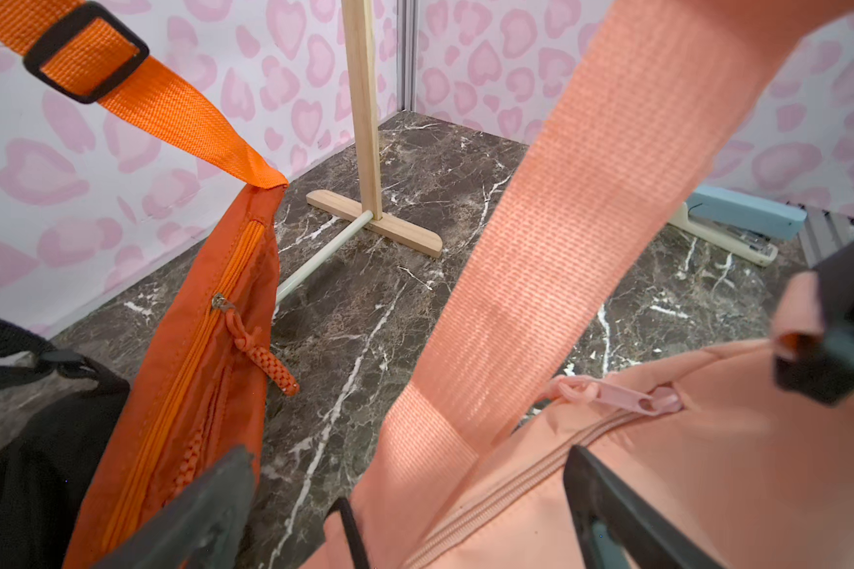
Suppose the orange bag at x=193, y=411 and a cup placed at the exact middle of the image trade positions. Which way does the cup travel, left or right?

Left

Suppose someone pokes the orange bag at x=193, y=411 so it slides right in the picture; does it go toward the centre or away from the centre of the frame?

Toward the centre

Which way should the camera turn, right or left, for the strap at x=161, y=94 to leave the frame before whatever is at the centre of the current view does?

Right

